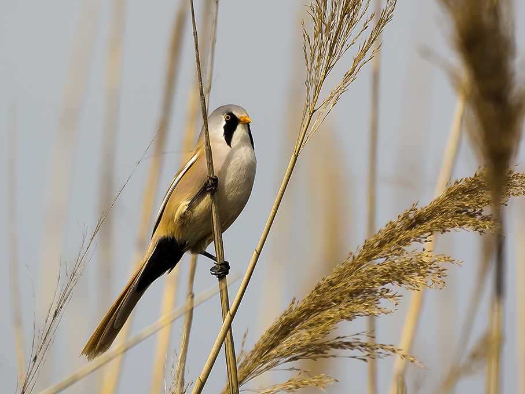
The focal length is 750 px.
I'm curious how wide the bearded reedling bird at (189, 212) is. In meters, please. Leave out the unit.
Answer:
0.051
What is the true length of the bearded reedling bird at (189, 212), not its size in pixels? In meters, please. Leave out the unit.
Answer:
0.155
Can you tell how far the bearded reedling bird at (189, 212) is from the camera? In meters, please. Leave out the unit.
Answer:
0.402
